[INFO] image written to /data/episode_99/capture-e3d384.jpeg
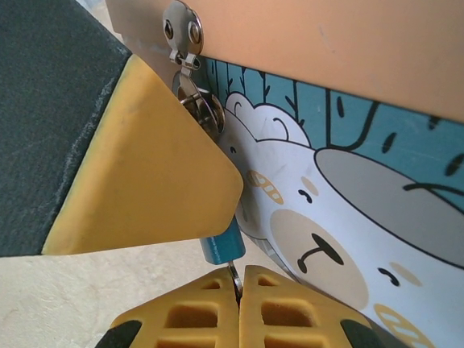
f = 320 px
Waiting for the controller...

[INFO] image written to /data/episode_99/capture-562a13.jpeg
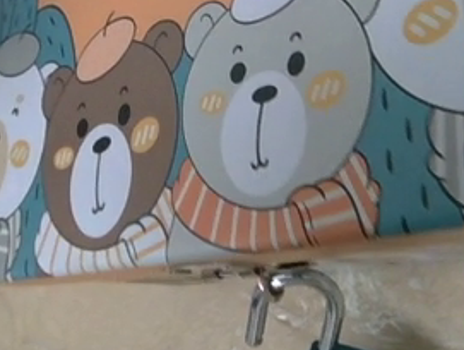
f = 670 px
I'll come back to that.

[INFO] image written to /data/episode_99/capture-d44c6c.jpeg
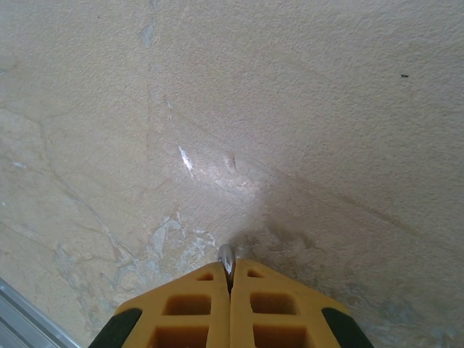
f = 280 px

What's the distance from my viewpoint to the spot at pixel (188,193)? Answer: 10.5 centimeters
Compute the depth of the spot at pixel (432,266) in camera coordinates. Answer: 7.5 centimeters
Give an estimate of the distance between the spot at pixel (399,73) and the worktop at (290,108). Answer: 2.8 centimeters
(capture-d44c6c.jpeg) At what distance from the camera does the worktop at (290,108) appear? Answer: 8.1 centimeters
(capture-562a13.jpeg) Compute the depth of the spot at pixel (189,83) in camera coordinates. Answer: 13.8 centimeters
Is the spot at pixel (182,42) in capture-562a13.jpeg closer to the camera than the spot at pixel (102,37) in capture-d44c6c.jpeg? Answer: nope
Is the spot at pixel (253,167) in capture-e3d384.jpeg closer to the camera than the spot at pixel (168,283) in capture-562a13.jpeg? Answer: yep
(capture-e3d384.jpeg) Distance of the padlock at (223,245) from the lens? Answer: 8.3 centimeters
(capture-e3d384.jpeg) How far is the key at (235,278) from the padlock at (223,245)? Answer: 1.0 centimeters
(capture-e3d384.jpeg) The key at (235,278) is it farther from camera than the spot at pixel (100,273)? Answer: nope
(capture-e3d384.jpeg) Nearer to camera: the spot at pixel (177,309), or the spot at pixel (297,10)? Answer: the spot at pixel (297,10)
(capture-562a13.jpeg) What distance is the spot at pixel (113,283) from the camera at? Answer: 25.5 centimeters
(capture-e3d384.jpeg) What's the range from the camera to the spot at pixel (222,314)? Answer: 6.7 centimeters
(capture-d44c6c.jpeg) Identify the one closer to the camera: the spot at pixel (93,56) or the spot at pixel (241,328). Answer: the spot at pixel (241,328)
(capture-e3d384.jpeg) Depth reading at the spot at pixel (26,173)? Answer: 5.1 centimeters
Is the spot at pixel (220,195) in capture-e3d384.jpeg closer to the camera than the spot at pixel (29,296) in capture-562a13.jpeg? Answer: yep
